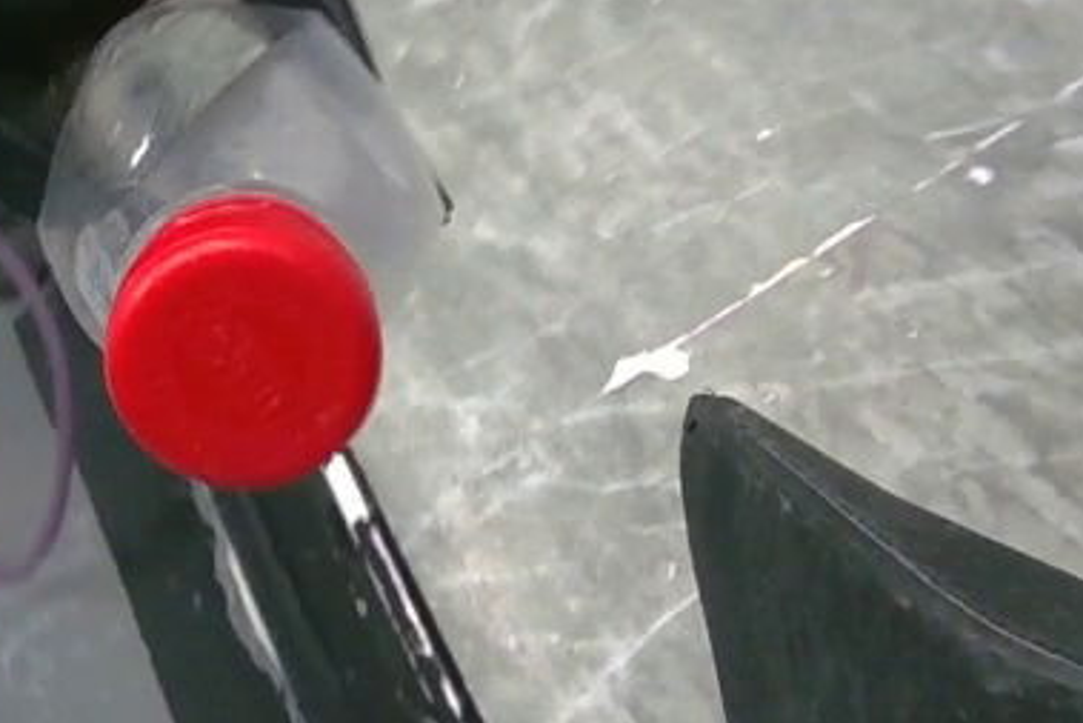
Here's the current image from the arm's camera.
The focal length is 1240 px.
1. what is distance of the bottle to the camera
Approximately 13.9 cm
2. what is distance of the red cap seen at (241, 341) to the camera
Approximately 13.8 cm
3. Does a 6 cm opening suffice to grasp the red cap seen at (241, 341) across its width? Reply YES or NO.
YES
